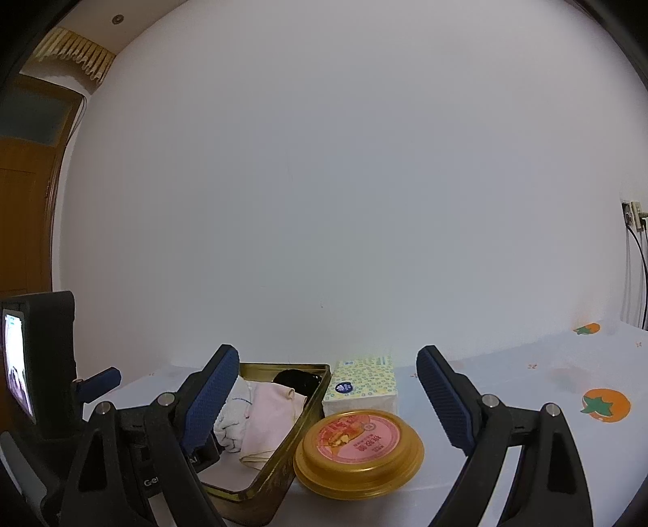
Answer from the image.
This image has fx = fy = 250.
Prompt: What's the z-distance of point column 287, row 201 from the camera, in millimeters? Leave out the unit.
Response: 448

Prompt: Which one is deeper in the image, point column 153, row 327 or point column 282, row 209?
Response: point column 153, row 327

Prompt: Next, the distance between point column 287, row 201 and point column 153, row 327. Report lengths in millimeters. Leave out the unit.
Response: 495

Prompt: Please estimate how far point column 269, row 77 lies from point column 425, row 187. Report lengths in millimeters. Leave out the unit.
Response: 419

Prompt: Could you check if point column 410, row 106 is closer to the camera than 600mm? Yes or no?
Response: yes

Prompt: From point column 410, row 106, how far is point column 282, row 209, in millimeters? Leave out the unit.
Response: 327

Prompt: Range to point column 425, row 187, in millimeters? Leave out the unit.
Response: 398

